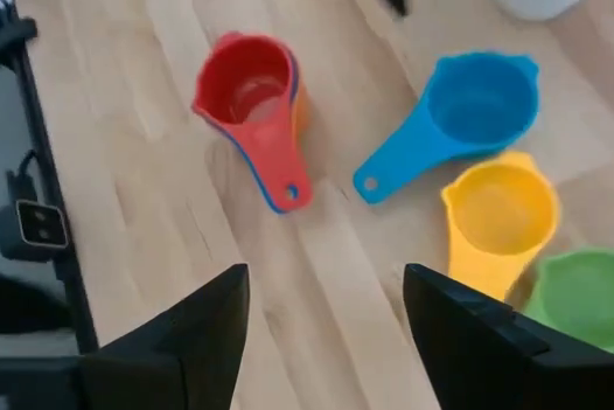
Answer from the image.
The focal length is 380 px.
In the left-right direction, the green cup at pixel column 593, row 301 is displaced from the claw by 17.1 centimetres to the right.
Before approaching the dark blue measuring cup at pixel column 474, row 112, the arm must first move 12.4 centimetres to the right and 2.7 centimetres up.
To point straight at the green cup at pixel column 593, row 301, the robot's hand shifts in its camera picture down.
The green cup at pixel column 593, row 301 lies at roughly 22.9 centimetres from the camera.
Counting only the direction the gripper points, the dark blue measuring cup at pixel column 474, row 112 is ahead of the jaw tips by 19.7 centimetres.
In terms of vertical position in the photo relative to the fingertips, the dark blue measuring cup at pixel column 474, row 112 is further up.
